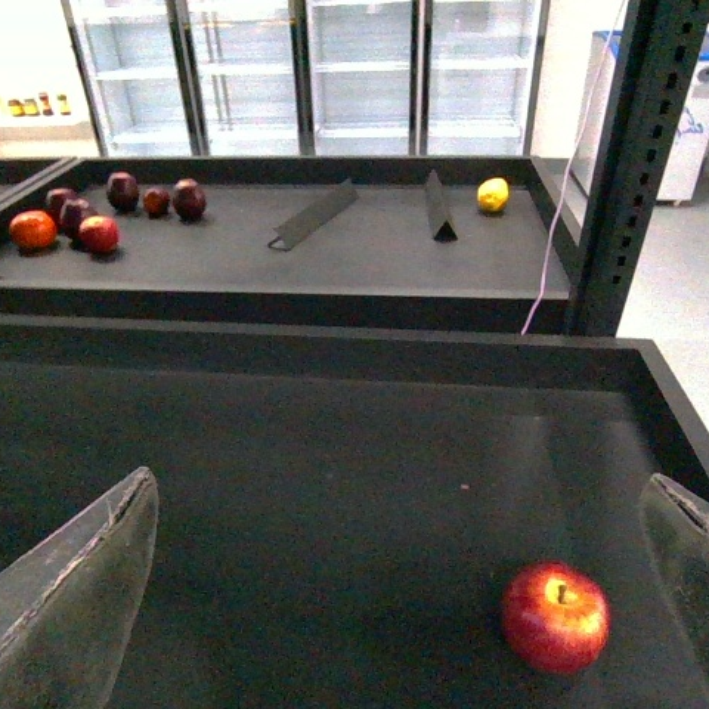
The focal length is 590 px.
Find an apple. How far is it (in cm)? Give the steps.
Pixel: (556, 619)
Edge pixels: (526, 661), (583, 574)
Size in pixels = √((583 - 526)² + (661 - 574)²) = 104 px
Actual size ≈ 8.2 cm
Depth = focal length · actual size / size in pixels = 590 · 8.2 / 104 = 46.5 cm
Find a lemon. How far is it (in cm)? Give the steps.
Pixel: (494, 194)
Edge pixels: (492, 177), (492, 214)
Size in pixels = 214 - 177 = 37 px
Actual size ≈ 8.4 cm
Depth = focal length · actual size / size in pixels = 590 · 8.4 / 37 = 133.9 cm
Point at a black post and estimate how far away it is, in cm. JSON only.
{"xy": [631, 161], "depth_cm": 65.6}
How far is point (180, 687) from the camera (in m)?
0.471
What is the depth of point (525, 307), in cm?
85.9
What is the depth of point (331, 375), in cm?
82.5
